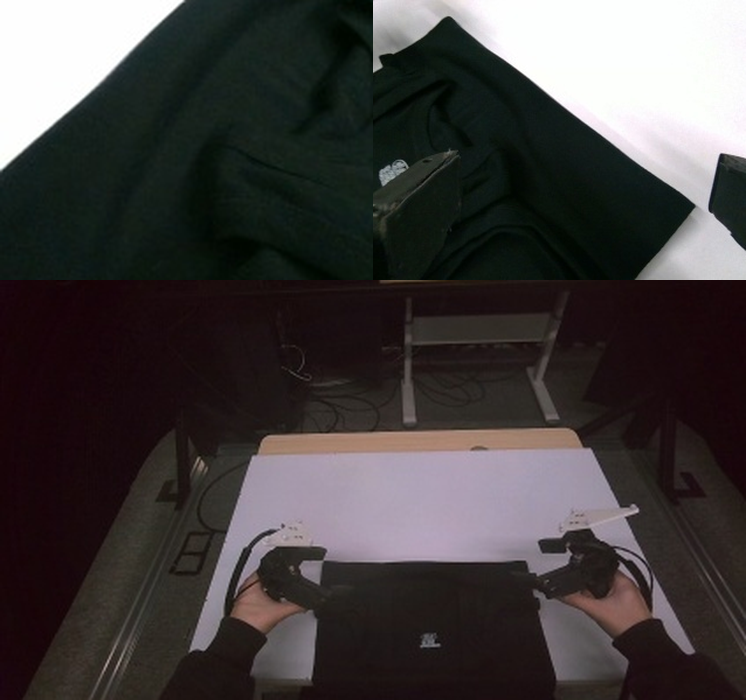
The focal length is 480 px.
Is the distance from the camera to the spot at pixel (x=78, y=29) smaller than the distance from the camera to the garment located at (x=214, y=203)? Answer: No
Is the distance from the camera to the spot at pixel (x=163, y=203) smaller than the distance from the camera to the spot at pixel (x=158, y=81)? Answer: Yes
Is the distance from the camera to the spot at pixel (x=45, y=54) smaller than the distance from the camera to the spot at pixel (x=218, y=216)? Answer: No
Is the distance from the camera to the spot at pixel (x=163, y=239) smaller than the distance from the camera to the spot at pixel (x=92, y=29)? Answer: Yes
Calculate the distance from the garment located at (x=214, y=203) to the spot at pixel (x=218, y=216). [millimetres] Answer: 6 millimeters
Work out how far the spot at pixel (x=163, y=203) is from the spot at pixel (x=163, y=239). [millimetres] Answer: 15 millimeters
